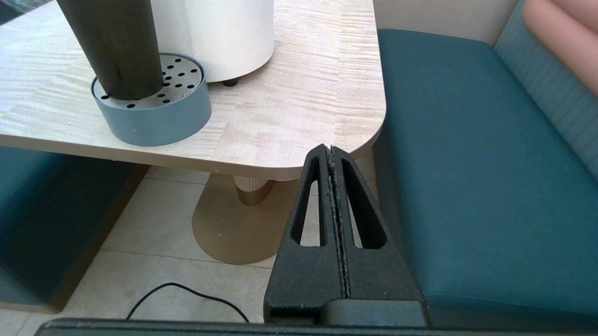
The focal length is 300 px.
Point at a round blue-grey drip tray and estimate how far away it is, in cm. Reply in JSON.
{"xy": [154, 117], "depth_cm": 31.1}
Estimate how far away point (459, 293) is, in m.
0.558
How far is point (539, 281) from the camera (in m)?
0.571
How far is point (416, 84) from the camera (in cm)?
102.0
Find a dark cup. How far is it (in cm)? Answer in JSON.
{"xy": [114, 46], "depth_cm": 27.2}
